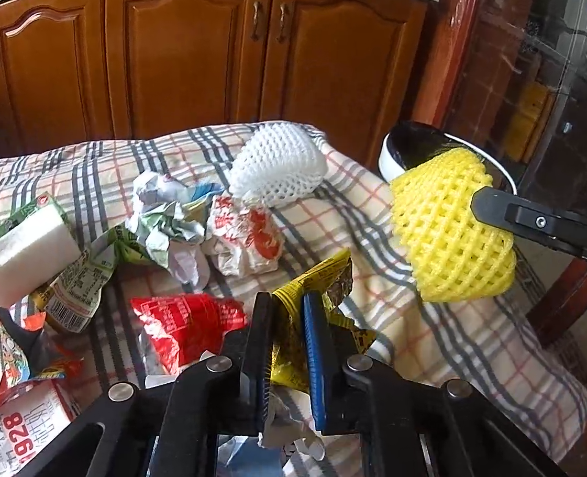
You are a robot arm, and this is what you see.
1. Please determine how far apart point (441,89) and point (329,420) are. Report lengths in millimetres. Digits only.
974
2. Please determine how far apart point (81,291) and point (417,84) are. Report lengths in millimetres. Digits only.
1027
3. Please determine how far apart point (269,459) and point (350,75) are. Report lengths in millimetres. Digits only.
937
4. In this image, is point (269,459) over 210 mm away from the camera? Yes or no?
no
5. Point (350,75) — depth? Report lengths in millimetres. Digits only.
849
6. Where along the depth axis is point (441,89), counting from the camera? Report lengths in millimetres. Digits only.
816
